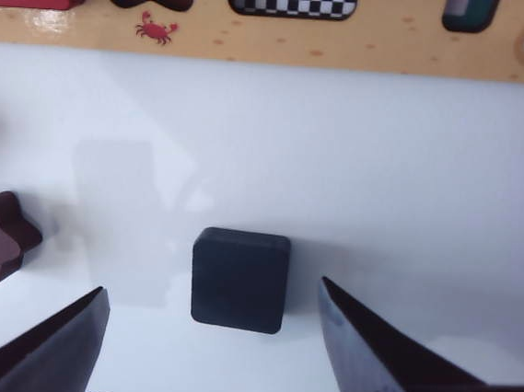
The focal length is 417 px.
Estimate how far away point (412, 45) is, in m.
0.109
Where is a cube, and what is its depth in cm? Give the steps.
Location: (239, 279)
Opposite edges: (232, 327), (244, 231)
Span in the image = √((244 - 232)² + (327 - 231)²) = 97 px
Physical span ≈ 3.3 cm
Depth = focal length · physical span / span in the image = 417 · 3.3 / 97 = 14.2 cm
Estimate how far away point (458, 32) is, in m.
0.106
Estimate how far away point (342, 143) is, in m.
0.127
